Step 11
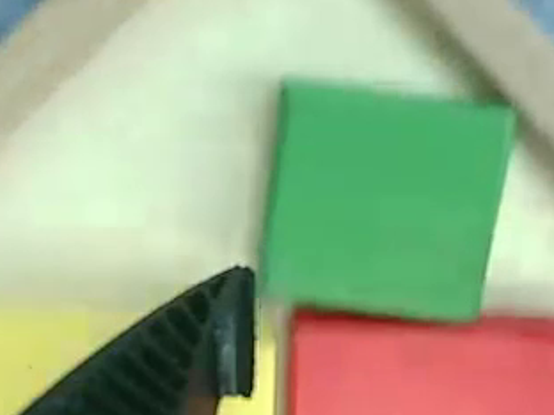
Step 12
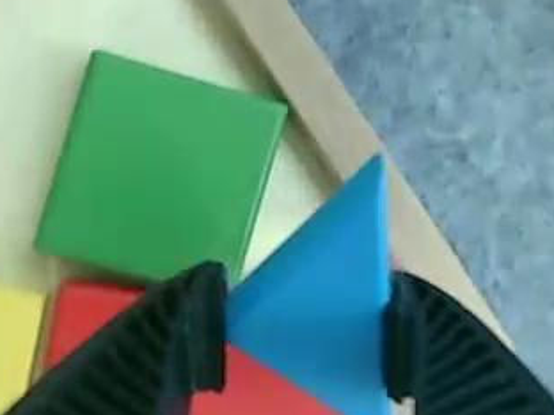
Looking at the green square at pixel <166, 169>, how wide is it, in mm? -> Looks like 35mm.
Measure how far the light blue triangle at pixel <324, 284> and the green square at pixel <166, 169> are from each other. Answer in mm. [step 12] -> Looks like 41mm.
